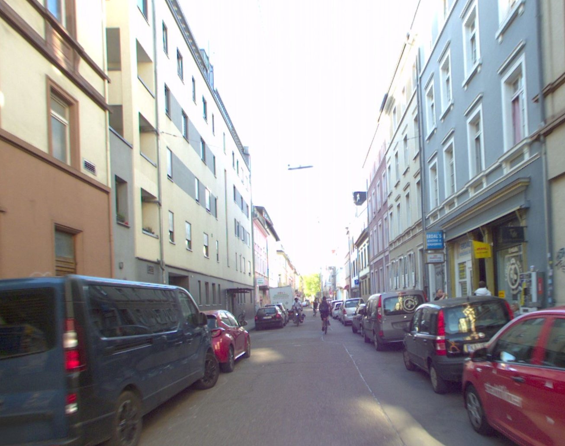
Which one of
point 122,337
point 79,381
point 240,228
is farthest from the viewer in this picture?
point 240,228

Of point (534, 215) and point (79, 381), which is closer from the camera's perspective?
point (79, 381)

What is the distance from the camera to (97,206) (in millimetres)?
13214

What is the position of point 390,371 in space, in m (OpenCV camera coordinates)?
(2.33, 3.13, 8.49)

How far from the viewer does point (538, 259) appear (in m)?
9.53

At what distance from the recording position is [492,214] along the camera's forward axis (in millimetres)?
12223

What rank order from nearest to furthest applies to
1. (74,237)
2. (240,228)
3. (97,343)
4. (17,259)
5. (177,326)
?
1. (97,343)
2. (177,326)
3. (17,259)
4. (74,237)
5. (240,228)

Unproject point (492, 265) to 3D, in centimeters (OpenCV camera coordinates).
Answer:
(655, 125, 1242)

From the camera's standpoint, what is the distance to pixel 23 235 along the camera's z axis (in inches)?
387

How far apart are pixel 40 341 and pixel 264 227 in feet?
160

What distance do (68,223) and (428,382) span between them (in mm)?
9738

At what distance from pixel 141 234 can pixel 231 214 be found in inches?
726

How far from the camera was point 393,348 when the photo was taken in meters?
12.6

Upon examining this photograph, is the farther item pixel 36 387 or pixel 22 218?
pixel 22 218

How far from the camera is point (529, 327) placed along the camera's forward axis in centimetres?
349

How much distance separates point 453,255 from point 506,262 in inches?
154

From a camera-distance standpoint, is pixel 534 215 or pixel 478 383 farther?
pixel 534 215

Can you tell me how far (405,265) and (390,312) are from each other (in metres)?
12.9

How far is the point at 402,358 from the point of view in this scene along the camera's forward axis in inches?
406

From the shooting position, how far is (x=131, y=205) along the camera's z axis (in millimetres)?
15783

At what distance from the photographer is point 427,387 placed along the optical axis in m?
6.64

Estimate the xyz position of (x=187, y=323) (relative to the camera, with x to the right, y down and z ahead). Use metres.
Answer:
(-1.53, 1.64, 6.91)

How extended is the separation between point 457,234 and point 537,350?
12.4 m
